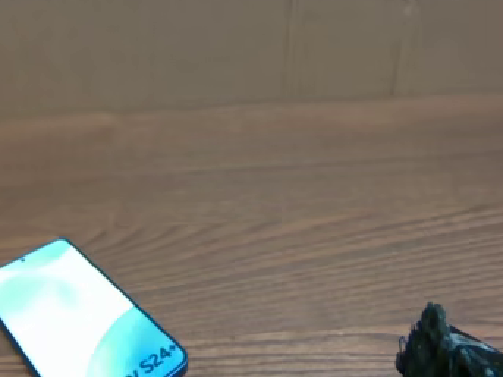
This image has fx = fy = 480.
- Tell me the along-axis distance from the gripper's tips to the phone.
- 5.3 inches
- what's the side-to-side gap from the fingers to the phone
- left by 2.0 inches
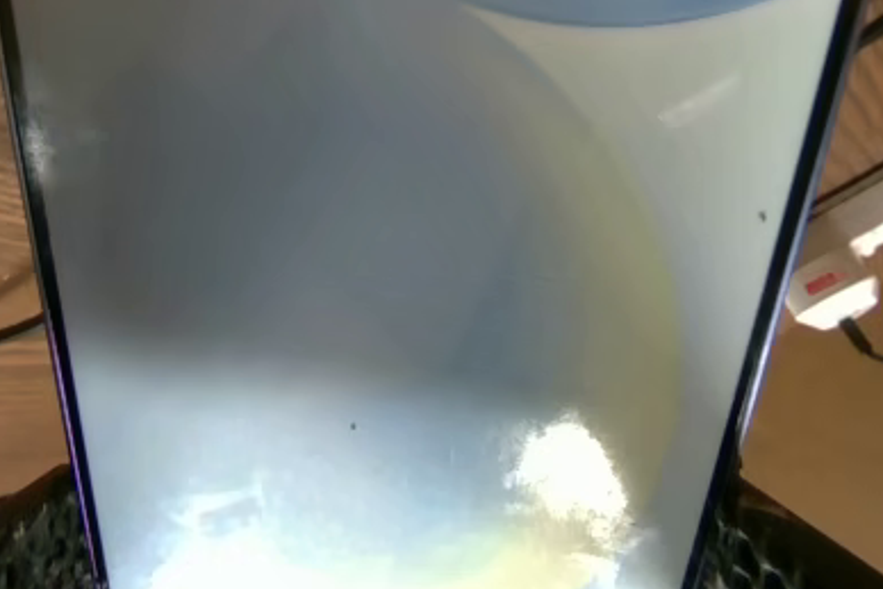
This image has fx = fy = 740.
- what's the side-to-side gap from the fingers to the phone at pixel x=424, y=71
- right by 0.1 inches
